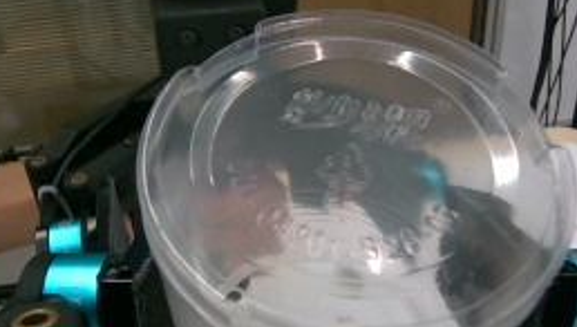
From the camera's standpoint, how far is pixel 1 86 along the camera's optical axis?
1.880m

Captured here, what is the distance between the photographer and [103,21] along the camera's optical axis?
1.869 meters

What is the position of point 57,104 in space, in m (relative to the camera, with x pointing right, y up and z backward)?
(-0.938, 0.239, -1.948)

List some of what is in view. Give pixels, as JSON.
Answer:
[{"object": "cup", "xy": [352, 247]}]

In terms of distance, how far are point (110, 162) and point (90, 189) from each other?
15mm

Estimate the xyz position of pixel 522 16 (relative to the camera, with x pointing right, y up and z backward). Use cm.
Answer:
(89.7, 55.9, -195.8)

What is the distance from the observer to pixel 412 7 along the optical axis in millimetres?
1846

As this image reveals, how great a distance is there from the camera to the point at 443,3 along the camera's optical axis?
6.127 ft

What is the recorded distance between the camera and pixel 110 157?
0.166 metres

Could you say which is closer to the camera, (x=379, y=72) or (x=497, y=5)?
(x=379, y=72)

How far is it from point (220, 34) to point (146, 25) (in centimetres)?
187.2

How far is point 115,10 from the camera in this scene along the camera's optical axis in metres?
1.865

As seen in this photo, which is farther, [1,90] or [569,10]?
[1,90]

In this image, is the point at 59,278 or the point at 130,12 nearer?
the point at 59,278

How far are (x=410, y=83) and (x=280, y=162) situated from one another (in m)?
0.030

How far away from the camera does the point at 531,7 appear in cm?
195.3

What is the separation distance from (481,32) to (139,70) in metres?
1.350

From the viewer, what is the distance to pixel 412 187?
0.259 feet
